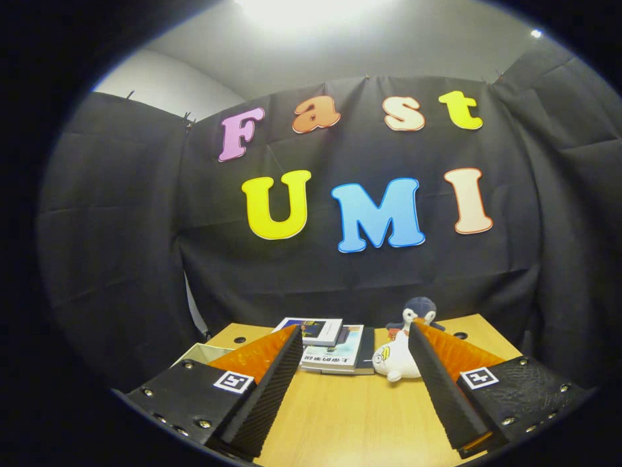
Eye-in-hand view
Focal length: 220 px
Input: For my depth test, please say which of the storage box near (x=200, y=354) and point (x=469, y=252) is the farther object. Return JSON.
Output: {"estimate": "point (x=469, y=252)"}
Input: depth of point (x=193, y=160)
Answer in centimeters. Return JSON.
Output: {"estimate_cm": 110.2}
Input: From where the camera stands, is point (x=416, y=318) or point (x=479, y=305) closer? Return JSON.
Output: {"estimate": "point (x=416, y=318)"}
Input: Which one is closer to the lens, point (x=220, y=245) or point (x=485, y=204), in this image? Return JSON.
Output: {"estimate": "point (x=485, y=204)"}
